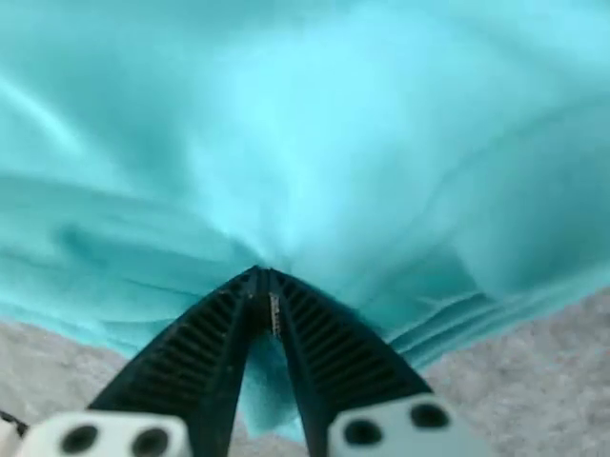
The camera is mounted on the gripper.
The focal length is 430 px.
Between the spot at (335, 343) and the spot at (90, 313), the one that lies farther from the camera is the spot at (90, 313).
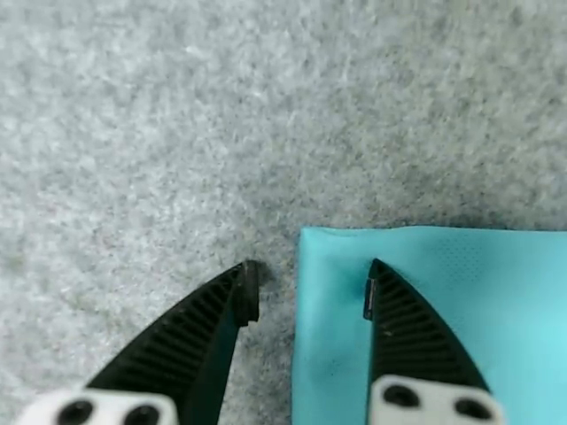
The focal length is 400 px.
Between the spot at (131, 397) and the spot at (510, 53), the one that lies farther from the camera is the spot at (510, 53).
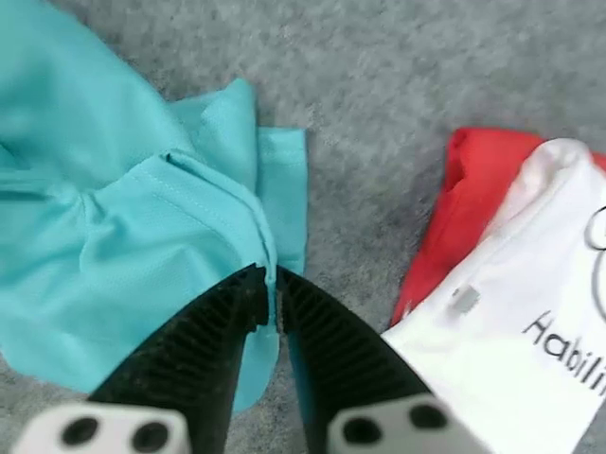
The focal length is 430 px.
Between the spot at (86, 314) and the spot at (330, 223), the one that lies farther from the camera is the spot at (330, 223).
